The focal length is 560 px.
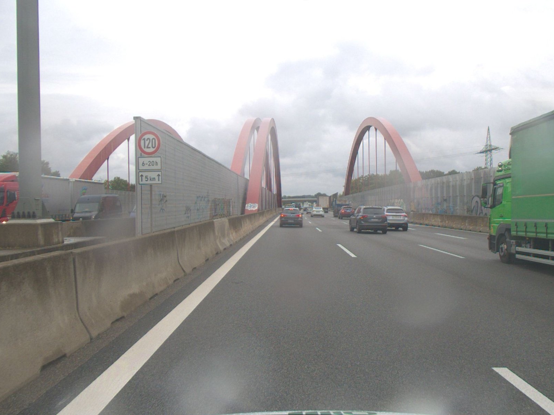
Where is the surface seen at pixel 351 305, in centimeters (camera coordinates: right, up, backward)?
(119, -149, -882)

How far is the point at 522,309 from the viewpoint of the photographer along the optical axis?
860 cm

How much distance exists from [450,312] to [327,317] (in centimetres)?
189

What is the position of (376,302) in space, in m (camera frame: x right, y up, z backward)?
(1.61, -1.47, -8.98)

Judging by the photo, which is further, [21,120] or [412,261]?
[412,261]

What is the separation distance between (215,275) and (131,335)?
5894 mm

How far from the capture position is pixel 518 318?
25.3 feet

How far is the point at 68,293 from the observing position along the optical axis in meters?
6.19

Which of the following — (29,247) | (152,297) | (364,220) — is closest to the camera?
(152,297)

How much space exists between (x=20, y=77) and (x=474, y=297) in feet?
39.5

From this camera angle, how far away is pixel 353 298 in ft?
31.4

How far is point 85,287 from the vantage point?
21.6 feet

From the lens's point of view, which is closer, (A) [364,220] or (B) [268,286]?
(B) [268,286]

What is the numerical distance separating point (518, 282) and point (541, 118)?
13.7 feet

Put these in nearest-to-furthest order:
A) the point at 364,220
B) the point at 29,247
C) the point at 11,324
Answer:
the point at 11,324 → the point at 29,247 → the point at 364,220

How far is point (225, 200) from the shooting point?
4669 centimetres

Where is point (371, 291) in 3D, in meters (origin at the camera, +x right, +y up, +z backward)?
(1.75, -1.48, -10.31)

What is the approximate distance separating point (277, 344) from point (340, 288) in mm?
4460

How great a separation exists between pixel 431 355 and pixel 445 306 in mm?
3178

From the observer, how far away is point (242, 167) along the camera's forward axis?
230 feet

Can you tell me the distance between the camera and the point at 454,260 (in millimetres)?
16327

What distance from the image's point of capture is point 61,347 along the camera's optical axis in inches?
222

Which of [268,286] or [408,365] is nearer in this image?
[408,365]
